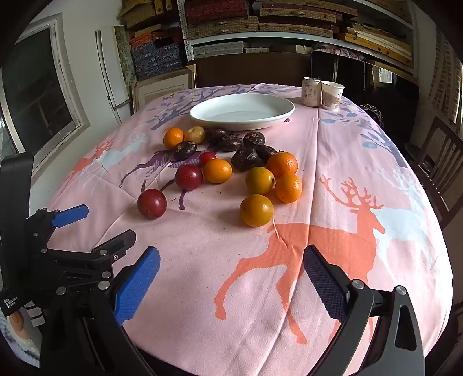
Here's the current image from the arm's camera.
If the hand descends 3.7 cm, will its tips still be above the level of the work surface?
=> Yes.
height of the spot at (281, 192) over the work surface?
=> 1.8 cm.
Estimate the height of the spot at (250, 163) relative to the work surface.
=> 1.8 cm.
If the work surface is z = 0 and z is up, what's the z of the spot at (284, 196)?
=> 1.5 cm.
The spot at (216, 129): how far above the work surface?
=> 3.7 cm.
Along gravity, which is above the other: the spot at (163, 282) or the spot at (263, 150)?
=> The spot at (263, 150).
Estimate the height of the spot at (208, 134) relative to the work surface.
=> 2.9 cm.
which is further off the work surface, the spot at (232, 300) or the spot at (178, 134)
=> The spot at (178, 134).
